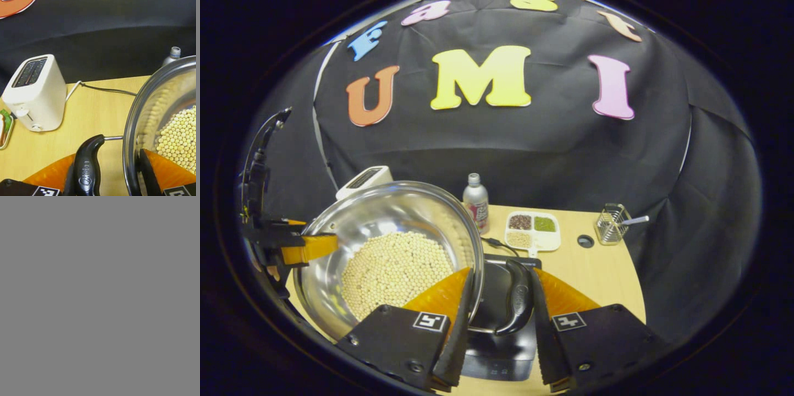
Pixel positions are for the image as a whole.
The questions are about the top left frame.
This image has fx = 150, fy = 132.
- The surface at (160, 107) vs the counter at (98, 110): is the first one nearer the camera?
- Yes
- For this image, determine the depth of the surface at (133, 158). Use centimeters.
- ~11.1 centimeters
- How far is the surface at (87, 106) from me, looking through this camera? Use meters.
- ~0.466 meters
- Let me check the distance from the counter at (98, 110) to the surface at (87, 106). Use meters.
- ~0.037 meters
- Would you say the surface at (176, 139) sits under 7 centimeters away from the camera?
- No
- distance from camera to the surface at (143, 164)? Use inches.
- ~4.3 inches
